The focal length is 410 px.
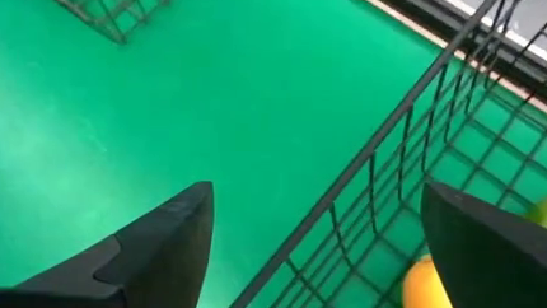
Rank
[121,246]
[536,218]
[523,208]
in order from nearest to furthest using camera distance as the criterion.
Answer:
[121,246] → [536,218] → [523,208]

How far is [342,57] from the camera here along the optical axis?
1.091 feet

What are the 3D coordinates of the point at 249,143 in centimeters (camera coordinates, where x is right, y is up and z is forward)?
(-1.7, 0.9, 31.4)

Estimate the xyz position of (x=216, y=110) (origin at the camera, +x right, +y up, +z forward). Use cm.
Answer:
(-4.4, 3.5, 32.5)

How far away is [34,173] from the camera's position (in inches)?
12.46

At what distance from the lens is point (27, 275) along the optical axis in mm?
293

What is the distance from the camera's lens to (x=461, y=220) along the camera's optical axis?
0.086m

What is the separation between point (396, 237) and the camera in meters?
0.284

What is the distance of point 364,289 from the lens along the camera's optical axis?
27.5 cm

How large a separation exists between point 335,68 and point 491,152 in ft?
0.440

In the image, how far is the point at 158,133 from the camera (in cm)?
32.1

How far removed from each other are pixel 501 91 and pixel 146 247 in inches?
12.57

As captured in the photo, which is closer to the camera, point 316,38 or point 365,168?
point 365,168

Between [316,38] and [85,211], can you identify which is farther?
[316,38]

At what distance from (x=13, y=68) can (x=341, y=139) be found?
27.6 centimetres

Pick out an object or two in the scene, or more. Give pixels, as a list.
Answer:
- black basket [444,98]

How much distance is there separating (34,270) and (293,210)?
18.2 cm

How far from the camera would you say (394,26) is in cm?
33.9
